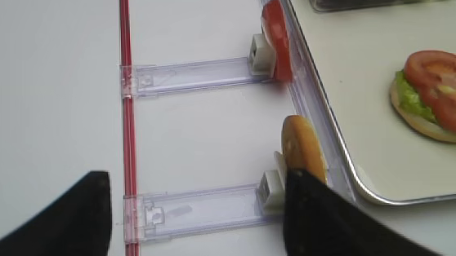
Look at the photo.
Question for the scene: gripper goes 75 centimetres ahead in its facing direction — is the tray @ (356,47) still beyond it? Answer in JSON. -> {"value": false}
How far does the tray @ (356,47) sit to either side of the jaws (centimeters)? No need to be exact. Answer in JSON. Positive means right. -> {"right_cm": 17}
